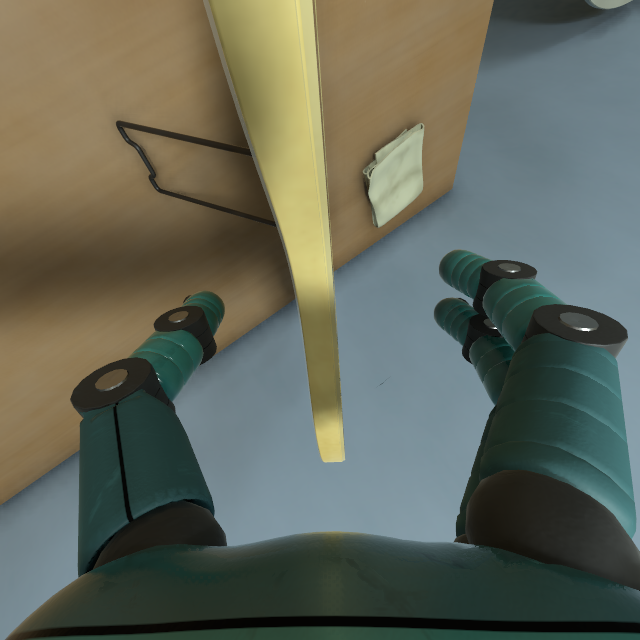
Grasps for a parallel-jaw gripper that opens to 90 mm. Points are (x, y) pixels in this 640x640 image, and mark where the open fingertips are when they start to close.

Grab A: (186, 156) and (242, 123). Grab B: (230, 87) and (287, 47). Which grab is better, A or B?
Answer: A

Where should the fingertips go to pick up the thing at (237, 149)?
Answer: [[192, 111], [248, 233]]

